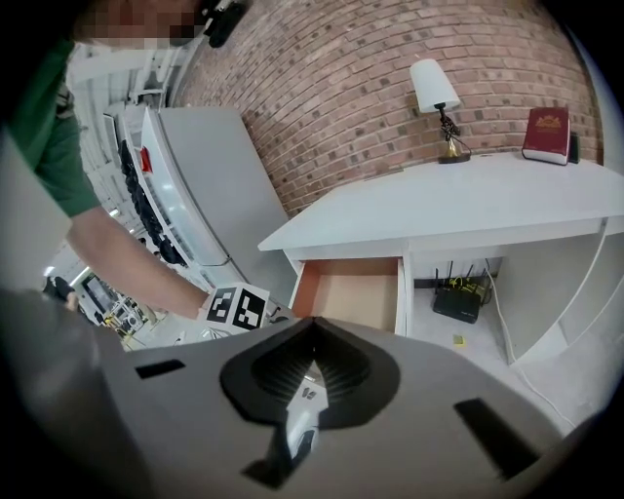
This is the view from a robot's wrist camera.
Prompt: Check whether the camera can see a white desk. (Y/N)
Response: Y

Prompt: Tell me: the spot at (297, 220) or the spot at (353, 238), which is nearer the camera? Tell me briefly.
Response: I'd say the spot at (353, 238).

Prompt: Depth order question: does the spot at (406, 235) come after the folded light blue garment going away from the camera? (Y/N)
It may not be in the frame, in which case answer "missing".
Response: missing

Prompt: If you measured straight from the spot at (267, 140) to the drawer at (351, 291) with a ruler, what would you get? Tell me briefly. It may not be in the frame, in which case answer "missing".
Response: Approximately 38.8 inches.

